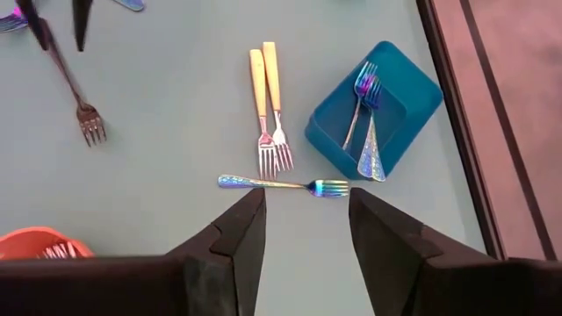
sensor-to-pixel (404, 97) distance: 46 cm.
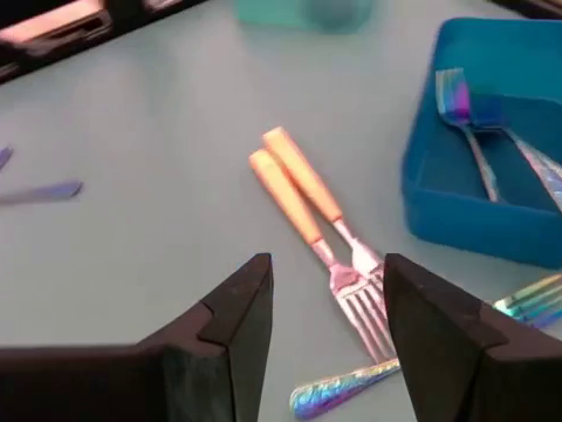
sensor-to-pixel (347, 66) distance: 40 cm.
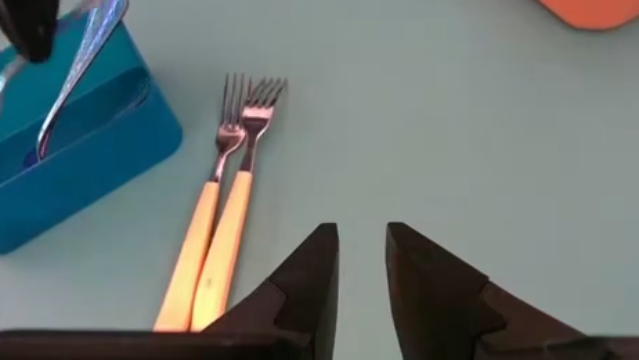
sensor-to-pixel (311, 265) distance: 8 cm.
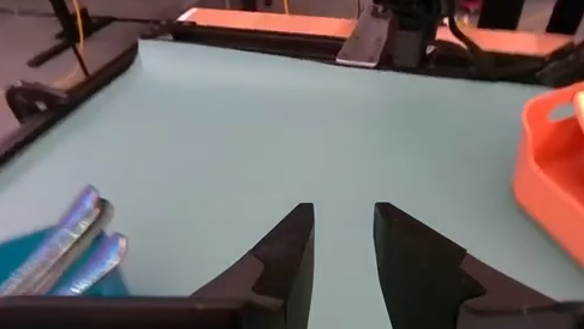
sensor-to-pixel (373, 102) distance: 42 cm.
